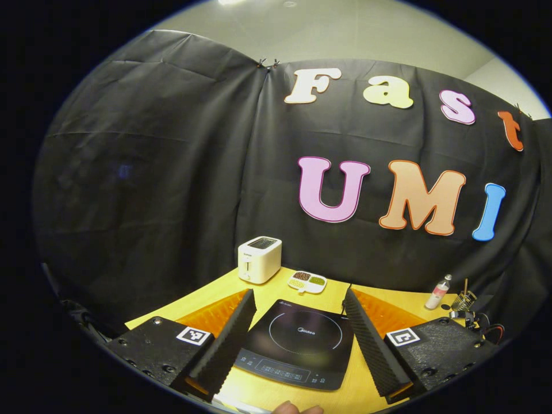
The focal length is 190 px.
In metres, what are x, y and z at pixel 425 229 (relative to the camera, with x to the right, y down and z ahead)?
(0.584, 0.101, 0.546)

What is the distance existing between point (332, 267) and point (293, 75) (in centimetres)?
123.9

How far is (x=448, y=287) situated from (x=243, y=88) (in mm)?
1479

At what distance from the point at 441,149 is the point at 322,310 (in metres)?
0.81

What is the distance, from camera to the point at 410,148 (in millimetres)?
555

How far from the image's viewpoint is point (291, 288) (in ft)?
2.17

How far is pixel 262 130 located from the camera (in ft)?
3.04

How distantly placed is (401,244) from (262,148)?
83.5 centimetres

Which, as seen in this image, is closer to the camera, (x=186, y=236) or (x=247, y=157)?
(x=186, y=236)

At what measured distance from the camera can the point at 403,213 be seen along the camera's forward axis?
58.4 centimetres

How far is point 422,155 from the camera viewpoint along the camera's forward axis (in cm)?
52.9

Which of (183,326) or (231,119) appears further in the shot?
(231,119)

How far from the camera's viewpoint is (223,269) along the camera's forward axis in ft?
2.90

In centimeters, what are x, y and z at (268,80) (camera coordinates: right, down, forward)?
(-8.9, -94.1, 93.7)

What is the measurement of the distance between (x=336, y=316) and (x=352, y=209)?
0.47m

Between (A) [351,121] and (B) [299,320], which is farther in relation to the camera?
(A) [351,121]

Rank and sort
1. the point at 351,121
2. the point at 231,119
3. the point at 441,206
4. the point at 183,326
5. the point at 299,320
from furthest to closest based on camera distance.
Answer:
the point at 231,119 → the point at 351,121 → the point at 441,206 → the point at 299,320 → the point at 183,326

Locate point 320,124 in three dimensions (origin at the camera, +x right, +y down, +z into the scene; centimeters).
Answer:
(19.5, -43.8, 75.9)

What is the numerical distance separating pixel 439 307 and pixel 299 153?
102.0cm

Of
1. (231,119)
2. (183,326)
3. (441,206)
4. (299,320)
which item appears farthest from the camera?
(231,119)

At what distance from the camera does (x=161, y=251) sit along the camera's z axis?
63.9cm

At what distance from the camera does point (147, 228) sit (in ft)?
1.94

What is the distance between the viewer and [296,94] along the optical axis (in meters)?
0.83
